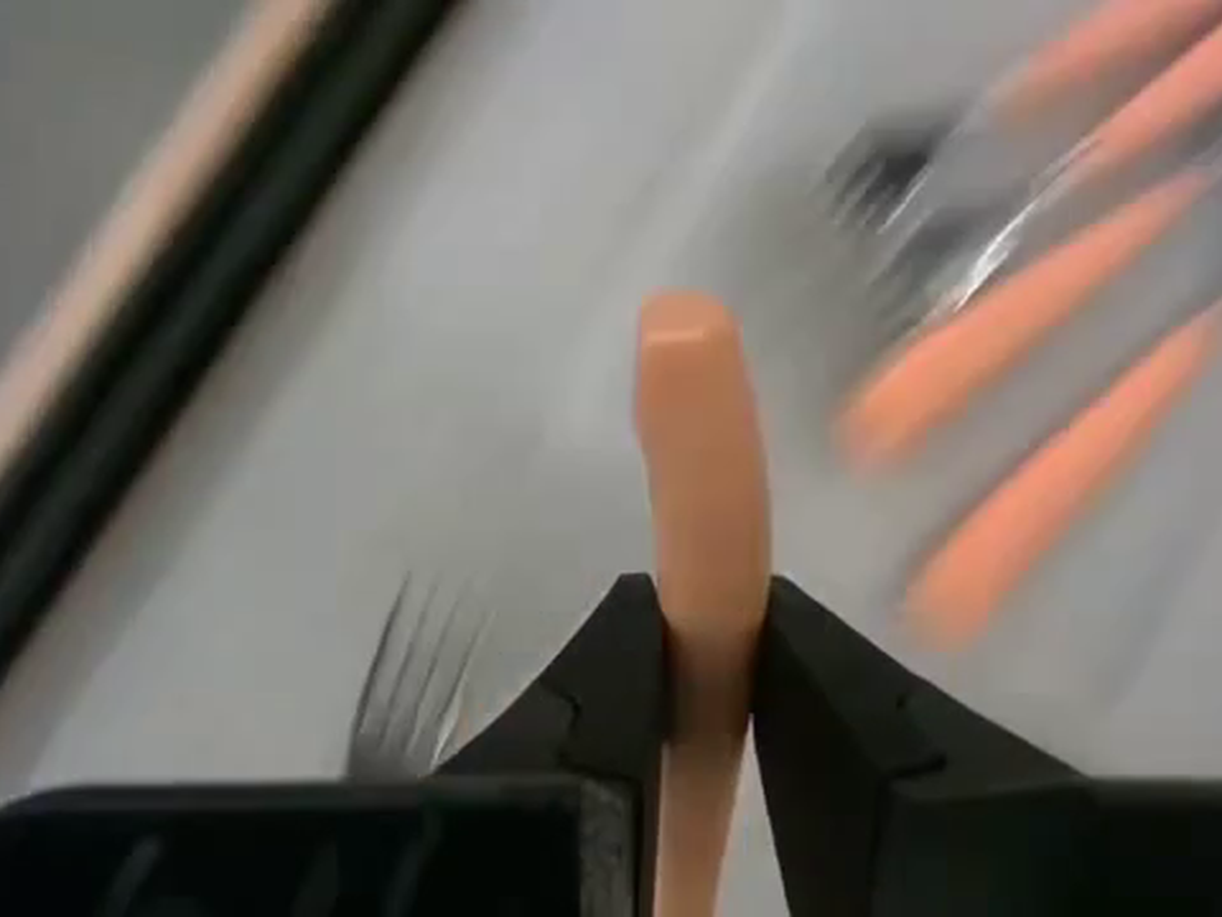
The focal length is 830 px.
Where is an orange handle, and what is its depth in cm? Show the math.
Position in the image: (1019, 520)
Endpoints: (925, 629), (1202, 314)
Span in pixels = sqrt((1202 - 925)**2 + (629 - 314)**2) = 419 px
Actual span ~ 11.0 cm
Distance from the camera = focal length * actual span / span in pixels = 830 * 11.0 / 419 = 21.8 cm
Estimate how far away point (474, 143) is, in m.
0.20
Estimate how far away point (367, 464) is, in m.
0.20
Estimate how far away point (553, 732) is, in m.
0.06
